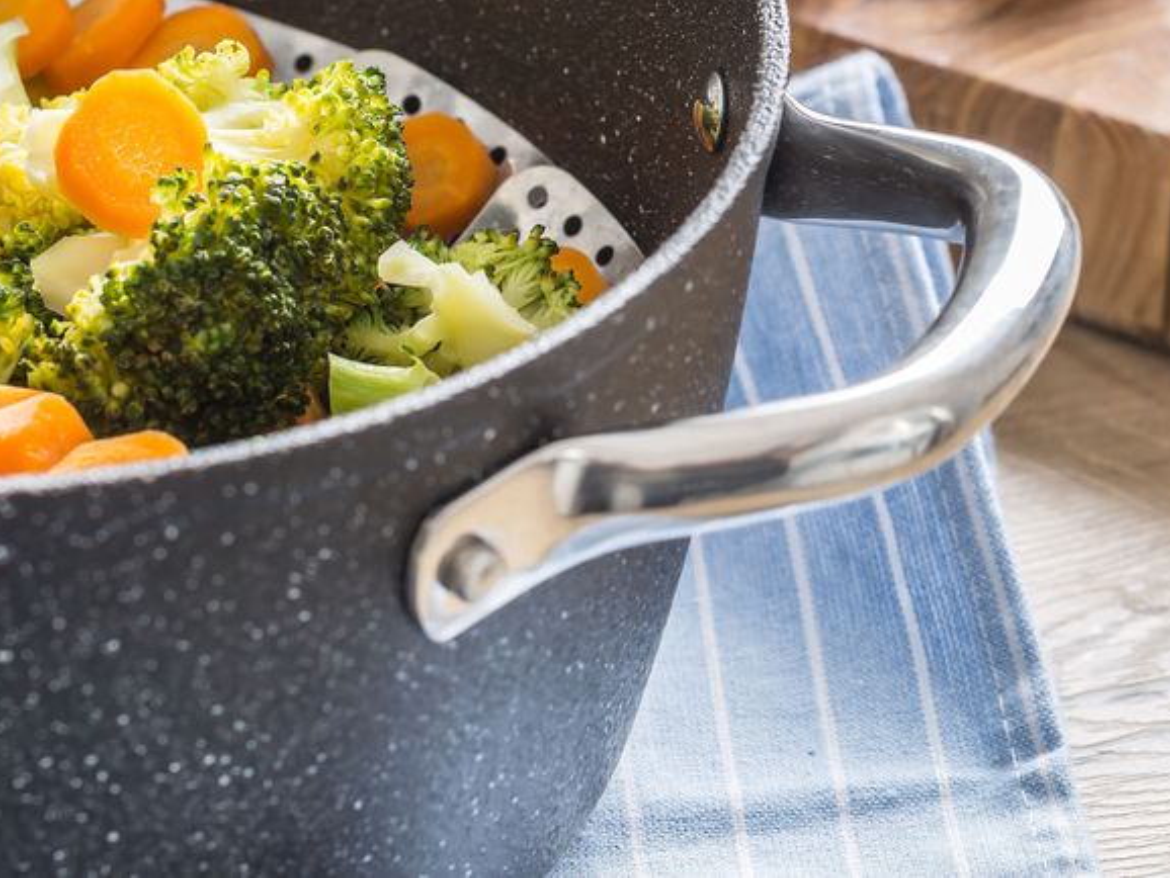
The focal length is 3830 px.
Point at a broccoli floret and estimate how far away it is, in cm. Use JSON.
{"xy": [207, 310], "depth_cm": 58.3}
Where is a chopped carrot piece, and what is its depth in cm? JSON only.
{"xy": [126, 150], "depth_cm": 62.1}
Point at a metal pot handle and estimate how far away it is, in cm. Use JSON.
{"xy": [804, 429], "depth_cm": 51.0}
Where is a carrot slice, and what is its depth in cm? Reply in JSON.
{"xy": [5, 433], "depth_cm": 56.5}
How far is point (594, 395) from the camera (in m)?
0.53
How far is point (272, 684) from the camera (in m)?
0.52
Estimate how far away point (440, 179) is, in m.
0.70
